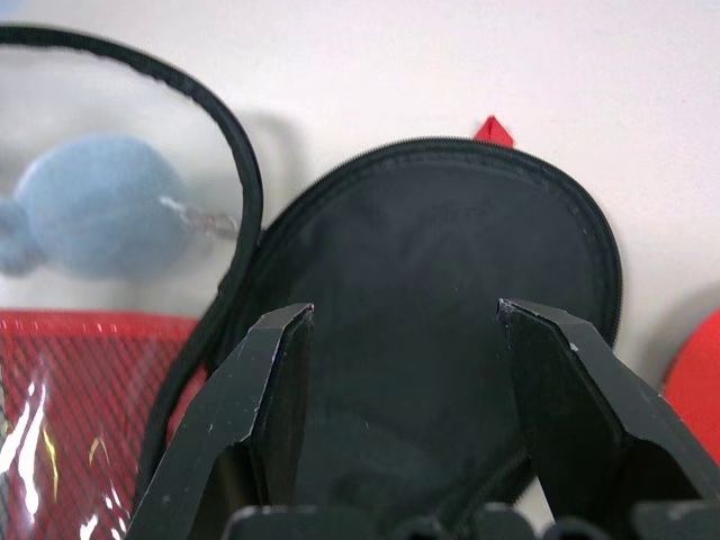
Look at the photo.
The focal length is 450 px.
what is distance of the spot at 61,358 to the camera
21.1 cm
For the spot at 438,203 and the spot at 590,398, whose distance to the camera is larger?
the spot at 438,203
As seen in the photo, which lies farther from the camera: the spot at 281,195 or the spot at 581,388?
the spot at 281,195
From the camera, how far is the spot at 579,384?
6.8 cm
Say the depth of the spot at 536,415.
8.3 cm
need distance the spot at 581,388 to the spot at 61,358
22.8 cm
